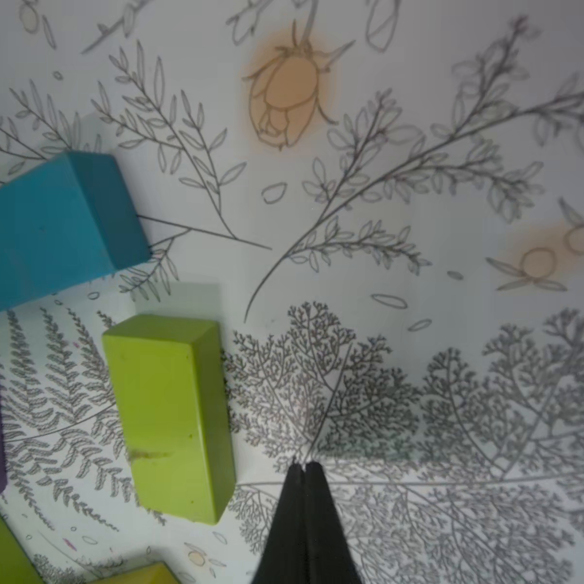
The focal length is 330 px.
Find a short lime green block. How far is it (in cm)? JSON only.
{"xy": [171, 414], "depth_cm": 9.4}
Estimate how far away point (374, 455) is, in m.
0.099
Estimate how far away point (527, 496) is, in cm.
9.0
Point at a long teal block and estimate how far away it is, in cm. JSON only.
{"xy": [14, 238], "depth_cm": 9.1}
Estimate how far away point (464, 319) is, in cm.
8.0
